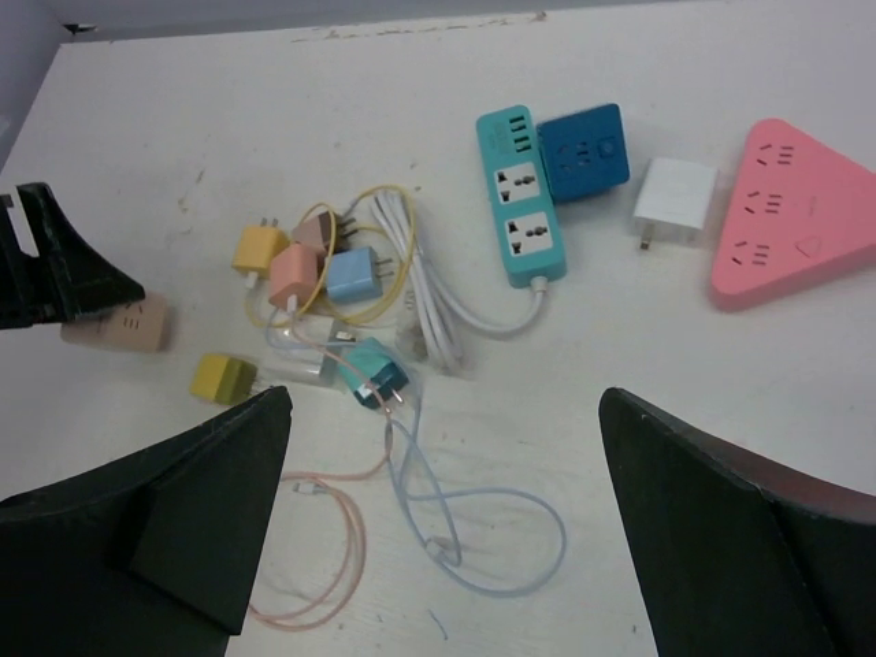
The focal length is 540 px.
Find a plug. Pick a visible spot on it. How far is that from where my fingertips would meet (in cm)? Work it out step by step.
Where the fingertips would meet: at (443, 402), depth ≈ 14.9 cm
Plug: at (671, 212), depth ≈ 40.3 cm
Forward = object depth - fingertip depth = 40.3 - 14.9 = 25.4 cm
Right of the fingertips ≈ 16.9 cm
Down from the fingertips ≈ -11.1 cm
Straight-line distance = √(forward² + right² + down²) = √(25.4² + 16.9² + (-11.1)²) = 32.5 cm
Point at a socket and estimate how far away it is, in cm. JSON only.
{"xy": [518, 192], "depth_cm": 44.2}
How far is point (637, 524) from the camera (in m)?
0.12
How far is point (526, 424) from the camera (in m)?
0.41
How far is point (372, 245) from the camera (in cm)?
49.7
